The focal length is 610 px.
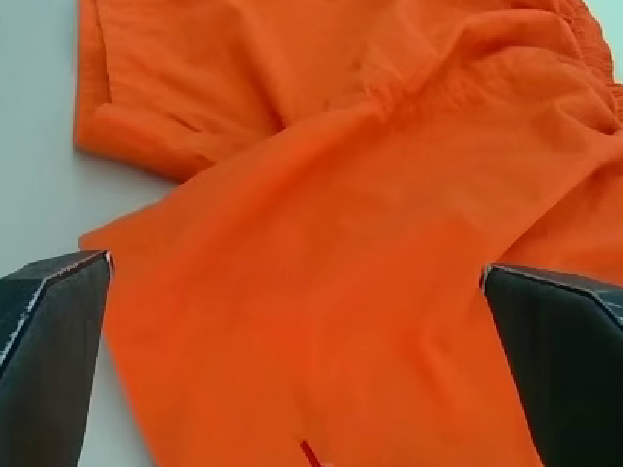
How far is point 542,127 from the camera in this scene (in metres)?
0.34

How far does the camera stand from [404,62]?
1.094 feet

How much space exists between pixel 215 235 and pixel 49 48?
0.455 feet

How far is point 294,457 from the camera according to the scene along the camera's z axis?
202 millimetres

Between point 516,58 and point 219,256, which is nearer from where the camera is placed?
point 219,256

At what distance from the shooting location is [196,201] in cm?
23.9

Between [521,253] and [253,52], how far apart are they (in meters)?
0.16

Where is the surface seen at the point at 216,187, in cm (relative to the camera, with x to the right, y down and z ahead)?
(-3.9, -1.9, 24.7)

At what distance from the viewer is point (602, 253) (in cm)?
29.4

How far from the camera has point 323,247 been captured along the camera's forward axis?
250 millimetres

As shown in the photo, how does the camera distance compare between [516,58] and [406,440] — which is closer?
[406,440]

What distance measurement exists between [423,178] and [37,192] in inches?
6.79

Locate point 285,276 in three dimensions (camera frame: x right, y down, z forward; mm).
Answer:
(-10, 16, 236)

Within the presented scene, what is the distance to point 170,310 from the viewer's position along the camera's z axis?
210mm

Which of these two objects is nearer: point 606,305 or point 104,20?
point 606,305

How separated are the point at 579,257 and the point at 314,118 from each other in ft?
0.45

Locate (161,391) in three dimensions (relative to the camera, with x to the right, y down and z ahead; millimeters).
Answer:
(-49, 52, 196)

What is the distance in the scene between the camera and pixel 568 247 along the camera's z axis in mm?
287

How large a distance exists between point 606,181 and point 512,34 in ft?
0.36

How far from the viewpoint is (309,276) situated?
0.24 m

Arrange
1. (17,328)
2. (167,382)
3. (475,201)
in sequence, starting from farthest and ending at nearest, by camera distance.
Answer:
(475,201), (167,382), (17,328)

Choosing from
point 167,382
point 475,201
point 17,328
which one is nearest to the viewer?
point 17,328

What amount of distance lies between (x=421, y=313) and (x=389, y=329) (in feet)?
0.05
